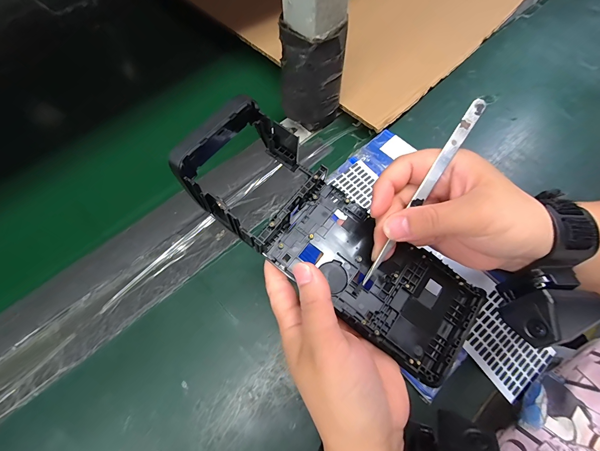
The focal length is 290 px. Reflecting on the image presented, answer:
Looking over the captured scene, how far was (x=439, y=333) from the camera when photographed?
196 mm

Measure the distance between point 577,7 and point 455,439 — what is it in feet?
2.14

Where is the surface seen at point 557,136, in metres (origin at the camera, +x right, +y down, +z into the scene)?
(0.317, -0.109, 0.358)

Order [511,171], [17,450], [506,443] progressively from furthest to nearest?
1. [511,171]
2. [17,450]
3. [506,443]

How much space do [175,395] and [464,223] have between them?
25.9 cm

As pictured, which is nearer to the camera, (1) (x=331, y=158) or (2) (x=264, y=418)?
(2) (x=264, y=418)

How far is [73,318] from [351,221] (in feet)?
0.90

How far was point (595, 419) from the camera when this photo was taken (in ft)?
0.63

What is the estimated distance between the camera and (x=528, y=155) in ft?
1.12

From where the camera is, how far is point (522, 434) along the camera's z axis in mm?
207

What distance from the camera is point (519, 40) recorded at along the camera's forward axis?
0.43 meters

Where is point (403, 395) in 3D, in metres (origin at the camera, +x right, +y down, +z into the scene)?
(0.062, 0.101, 0.173)

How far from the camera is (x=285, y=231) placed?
0.21 meters

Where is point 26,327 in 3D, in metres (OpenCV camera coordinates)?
(-0.260, 0.097, 0.276)

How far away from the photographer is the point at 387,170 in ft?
0.61

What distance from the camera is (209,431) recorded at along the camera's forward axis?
236 millimetres

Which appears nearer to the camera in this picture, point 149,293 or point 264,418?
point 264,418

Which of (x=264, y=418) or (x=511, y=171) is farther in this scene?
(x=511, y=171)

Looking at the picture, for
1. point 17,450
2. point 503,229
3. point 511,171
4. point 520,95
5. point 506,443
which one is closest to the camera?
point 503,229

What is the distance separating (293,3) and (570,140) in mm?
367

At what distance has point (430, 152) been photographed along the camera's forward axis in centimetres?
18.8

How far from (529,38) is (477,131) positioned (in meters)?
0.22

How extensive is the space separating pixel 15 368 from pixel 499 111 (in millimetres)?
585
